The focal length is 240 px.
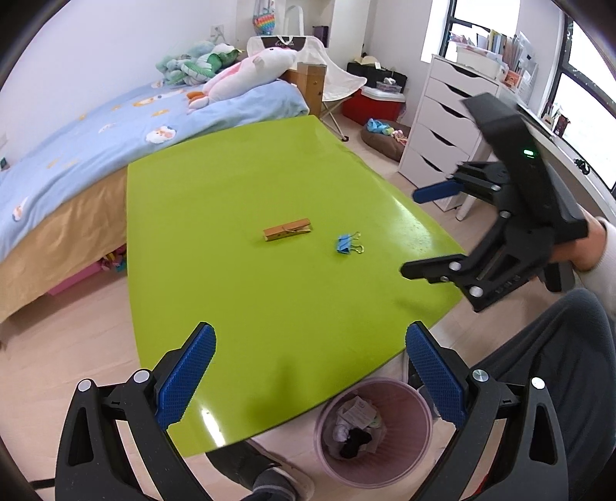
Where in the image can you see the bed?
(116, 127)

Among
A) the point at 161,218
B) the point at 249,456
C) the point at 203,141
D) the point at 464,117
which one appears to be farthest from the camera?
the point at 464,117

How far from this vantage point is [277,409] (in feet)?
0.588

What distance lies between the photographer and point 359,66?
1.266 metres

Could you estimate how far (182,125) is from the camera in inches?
18.12

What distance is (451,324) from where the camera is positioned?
0.658m

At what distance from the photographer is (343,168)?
1.377 ft

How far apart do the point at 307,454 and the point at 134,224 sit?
23.44 inches

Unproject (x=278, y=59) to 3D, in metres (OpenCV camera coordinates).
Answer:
(-0.099, -0.597, 0.509)

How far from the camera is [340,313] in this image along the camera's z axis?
0.244 metres

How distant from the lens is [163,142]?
43.5 centimetres

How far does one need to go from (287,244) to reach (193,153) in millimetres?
325

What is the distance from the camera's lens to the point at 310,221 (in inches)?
12.69

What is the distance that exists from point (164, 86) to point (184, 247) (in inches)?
52.44

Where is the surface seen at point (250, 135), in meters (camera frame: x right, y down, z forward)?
(-0.139, -0.289, 0.478)

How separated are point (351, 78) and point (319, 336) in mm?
1450

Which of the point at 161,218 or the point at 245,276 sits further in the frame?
the point at 161,218

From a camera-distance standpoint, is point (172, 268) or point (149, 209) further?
point (149, 209)

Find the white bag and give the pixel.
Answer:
(287, 42)
